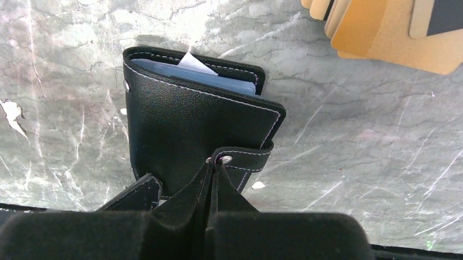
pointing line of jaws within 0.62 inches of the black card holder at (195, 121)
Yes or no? no
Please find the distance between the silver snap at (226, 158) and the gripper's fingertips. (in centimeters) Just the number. 1.1
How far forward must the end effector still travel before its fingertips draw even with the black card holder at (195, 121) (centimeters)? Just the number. 0.8
